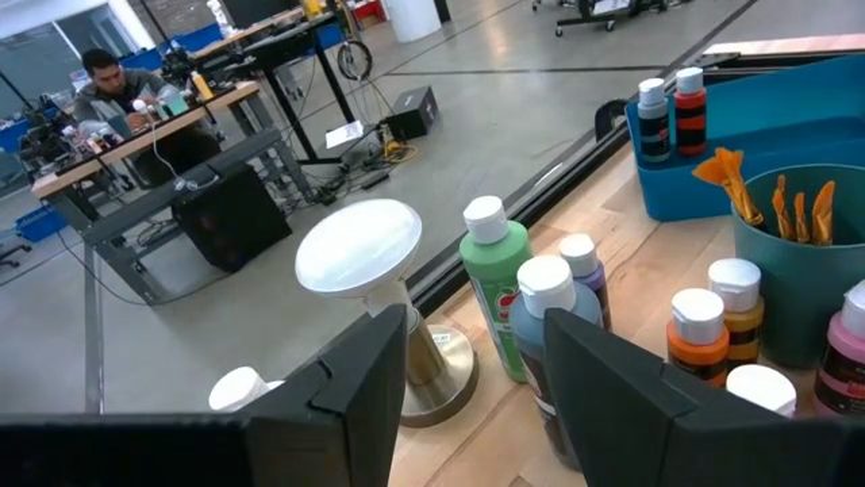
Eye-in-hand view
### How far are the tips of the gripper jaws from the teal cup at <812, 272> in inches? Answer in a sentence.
The fingertips are 9.5 inches from the teal cup at <812, 272>.

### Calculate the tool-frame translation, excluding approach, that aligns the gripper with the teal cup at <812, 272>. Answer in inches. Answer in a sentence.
The alignment correction needed for the teal cup at <812, 272> in the end effector's frame is 7.9 inches right and 1.6 inches down.

